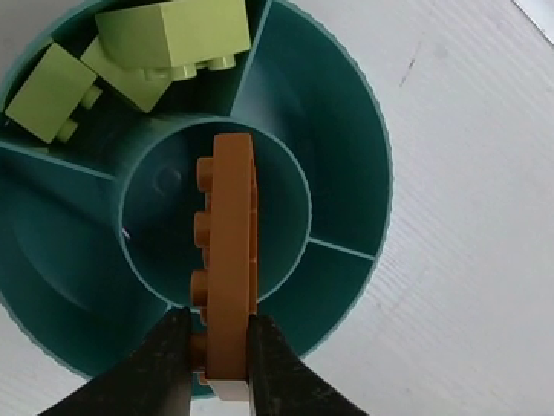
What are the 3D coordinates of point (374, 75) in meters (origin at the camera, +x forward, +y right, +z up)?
(0.324, 0.050, 0.069)

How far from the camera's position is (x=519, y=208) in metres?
0.37

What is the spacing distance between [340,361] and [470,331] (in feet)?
0.29

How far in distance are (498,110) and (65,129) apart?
24.8 cm

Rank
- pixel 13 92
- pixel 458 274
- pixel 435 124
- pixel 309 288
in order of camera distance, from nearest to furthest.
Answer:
pixel 13 92 < pixel 309 288 < pixel 435 124 < pixel 458 274

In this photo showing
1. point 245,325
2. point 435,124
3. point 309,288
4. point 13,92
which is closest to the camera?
point 245,325

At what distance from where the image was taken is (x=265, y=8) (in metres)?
0.20

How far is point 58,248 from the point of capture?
0.797ft

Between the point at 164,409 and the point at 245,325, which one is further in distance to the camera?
the point at 245,325

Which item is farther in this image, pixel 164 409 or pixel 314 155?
pixel 314 155

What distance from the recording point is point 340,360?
0.35m

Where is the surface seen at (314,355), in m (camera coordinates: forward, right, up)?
(0.343, 0.022, -0.086)

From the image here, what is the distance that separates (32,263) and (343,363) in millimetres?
193

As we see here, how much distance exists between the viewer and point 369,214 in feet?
0.77

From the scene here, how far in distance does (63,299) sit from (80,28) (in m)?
0.11

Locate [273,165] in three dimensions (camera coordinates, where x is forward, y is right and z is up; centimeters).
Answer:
(19.5, -0.1, 1.3)

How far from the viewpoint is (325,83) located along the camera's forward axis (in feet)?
0.76

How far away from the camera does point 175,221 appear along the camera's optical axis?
21.8 cm

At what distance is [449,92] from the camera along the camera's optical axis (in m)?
0.34

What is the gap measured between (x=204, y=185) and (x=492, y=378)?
0.31 meters

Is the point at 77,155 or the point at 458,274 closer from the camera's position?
the point at 77,155

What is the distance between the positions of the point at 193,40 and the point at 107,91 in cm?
6.2

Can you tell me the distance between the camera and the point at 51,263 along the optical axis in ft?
0.79
